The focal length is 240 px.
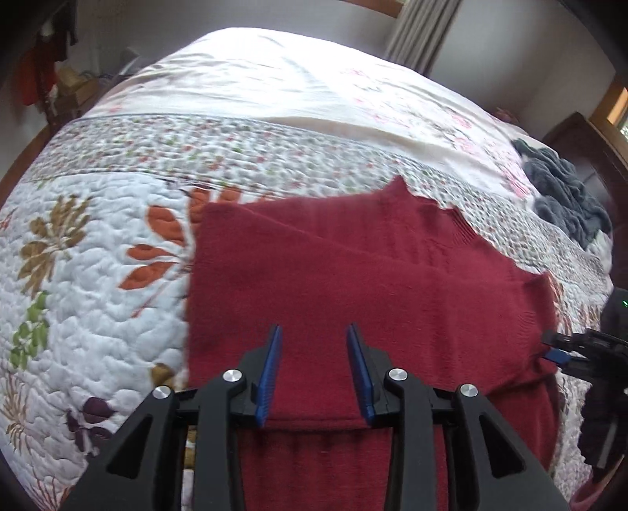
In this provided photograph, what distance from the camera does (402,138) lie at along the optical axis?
38.0 cm

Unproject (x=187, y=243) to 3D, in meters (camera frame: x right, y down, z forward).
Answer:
(-0.110, -0.020, 0.188)

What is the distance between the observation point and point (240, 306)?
0.164 meters

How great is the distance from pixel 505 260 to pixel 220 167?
43.3 centimetres

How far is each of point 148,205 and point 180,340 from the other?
0.137 m

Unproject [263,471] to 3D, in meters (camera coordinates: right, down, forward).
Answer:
(-0.032, 0.128, 0.108)

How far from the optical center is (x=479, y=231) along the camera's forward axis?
0.328 metres

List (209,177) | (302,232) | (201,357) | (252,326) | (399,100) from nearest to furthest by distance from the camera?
1. (201,357)
2. (252,326)
3. (302,232)
4. (209,177)
5. (399,100)

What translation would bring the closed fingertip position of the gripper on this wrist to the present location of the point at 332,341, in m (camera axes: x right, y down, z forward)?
(0.014, 0.018, 0.033)

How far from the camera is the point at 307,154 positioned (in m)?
0.305

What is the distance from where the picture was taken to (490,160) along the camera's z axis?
48.8 centimetres

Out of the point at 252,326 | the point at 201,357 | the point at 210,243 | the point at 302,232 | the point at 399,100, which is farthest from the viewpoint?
the point at 399,100

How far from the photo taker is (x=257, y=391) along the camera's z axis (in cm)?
7.2

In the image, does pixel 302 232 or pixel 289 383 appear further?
pixel 302 232

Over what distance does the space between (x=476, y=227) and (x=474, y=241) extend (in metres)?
0.065

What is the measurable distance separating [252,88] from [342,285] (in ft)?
1.503

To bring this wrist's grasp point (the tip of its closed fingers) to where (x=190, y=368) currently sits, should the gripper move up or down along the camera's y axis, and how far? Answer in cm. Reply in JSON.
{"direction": "down", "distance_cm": 3.0}

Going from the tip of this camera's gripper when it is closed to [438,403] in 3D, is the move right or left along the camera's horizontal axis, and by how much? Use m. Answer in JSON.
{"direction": "right", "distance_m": 0.043}

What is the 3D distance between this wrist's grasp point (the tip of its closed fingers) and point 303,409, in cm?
5.6

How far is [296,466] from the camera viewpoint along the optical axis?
116 millimetres

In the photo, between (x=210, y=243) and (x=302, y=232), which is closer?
(x=210, y=243)

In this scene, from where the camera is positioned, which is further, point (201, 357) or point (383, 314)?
point (383, 314)

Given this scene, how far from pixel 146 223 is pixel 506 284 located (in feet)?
1.473

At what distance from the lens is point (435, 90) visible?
70.0 cm

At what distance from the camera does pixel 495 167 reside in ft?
1.552

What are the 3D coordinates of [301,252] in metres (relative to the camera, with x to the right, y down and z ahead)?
(-0.011, -0.013, 0.202)

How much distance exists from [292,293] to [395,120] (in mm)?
472
